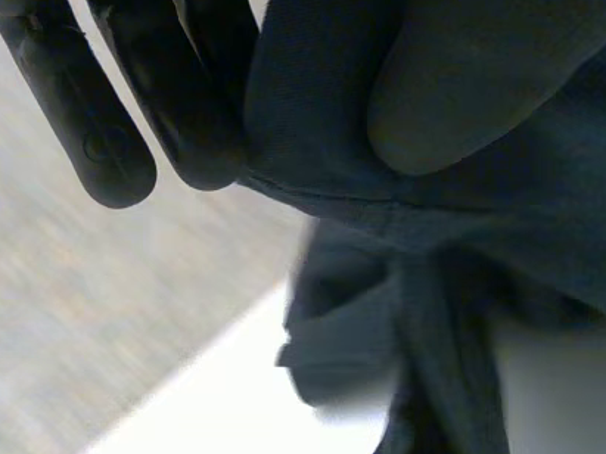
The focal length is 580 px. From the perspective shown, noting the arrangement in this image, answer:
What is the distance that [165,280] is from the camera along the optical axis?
0.66 meters

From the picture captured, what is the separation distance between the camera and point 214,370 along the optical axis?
2.227 feet

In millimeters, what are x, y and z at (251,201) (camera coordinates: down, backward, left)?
(-31, -671, 60)

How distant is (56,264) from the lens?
62.3 centimetres

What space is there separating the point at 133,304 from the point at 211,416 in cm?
15.8

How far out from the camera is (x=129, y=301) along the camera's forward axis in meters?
0.65

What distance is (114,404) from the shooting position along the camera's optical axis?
65.3 centimetres

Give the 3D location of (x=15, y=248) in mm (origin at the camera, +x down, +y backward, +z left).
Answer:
(23, -610, 310)

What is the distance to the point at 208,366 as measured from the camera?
675mm

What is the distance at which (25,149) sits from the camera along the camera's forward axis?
1.978 feet

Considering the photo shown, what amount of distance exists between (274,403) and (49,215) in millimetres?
311

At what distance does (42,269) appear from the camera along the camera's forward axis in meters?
0.62

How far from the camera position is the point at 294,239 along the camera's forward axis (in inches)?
27.08

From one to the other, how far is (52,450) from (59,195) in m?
0.28

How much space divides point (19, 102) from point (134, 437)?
39.3cm

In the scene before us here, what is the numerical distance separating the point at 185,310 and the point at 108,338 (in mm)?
89

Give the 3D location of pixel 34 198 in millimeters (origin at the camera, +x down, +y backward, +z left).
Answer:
(-31, -610, 290)

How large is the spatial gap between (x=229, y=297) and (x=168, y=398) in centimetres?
13.4
